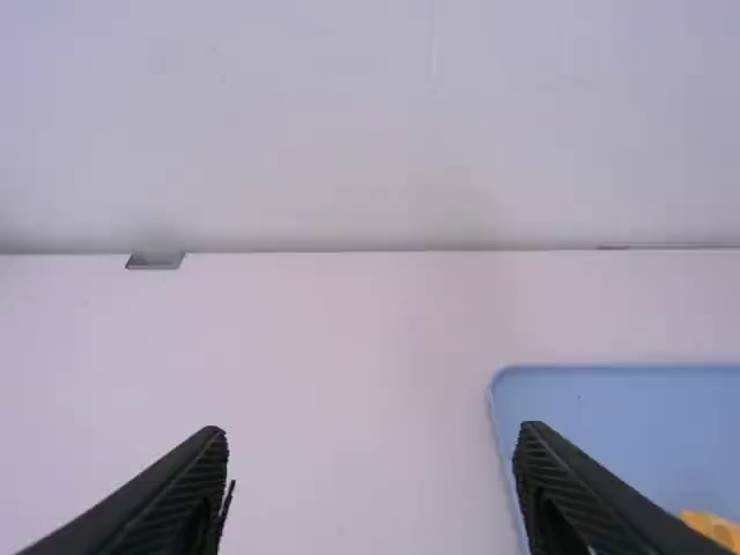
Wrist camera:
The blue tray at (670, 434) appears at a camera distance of 38.4 centimetres.
